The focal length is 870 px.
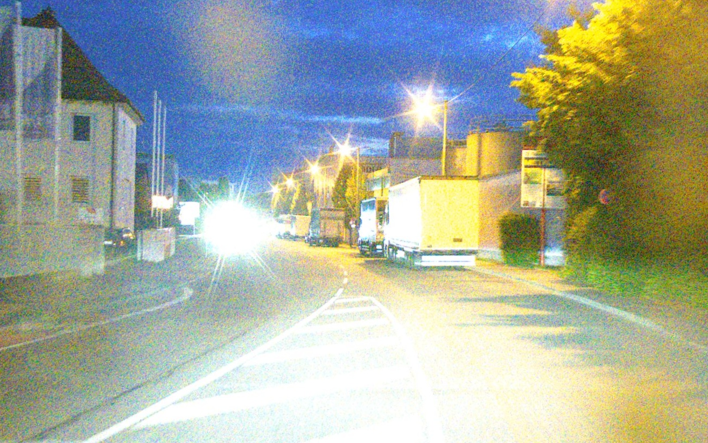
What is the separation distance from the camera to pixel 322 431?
6859 mm

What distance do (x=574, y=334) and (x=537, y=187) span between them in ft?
78.1

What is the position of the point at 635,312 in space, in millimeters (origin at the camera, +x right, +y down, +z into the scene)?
(5477, 1682, 16586)

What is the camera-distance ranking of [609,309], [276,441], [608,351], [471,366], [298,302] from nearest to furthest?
[276,441] → [471,366] → [608,351] → [609,309] → [298,302]

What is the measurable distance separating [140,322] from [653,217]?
11765mm

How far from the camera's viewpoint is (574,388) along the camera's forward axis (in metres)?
8.93

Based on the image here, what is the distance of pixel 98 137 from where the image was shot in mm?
44257

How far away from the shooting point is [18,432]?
6.96 meters

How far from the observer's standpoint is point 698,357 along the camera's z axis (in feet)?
37.0

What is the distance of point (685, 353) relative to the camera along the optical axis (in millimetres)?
11722

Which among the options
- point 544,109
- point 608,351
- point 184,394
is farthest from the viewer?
point 544,109

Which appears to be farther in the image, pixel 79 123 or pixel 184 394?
pixel 79 123

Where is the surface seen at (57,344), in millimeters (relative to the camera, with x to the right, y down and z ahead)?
(-4271, 1690, 12845)

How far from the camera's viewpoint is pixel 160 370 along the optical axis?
404 inches

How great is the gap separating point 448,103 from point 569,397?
50.7 m

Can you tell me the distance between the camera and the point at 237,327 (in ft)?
48.4

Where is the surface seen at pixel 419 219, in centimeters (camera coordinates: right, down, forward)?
(283, -9, 3766)

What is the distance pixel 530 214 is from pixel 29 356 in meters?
31.9

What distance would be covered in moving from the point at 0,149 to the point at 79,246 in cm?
1993

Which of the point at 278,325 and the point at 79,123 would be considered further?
the point at 79,123

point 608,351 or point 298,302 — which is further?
point 298,302

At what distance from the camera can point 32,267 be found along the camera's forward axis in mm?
22713

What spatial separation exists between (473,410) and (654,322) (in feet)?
28.4
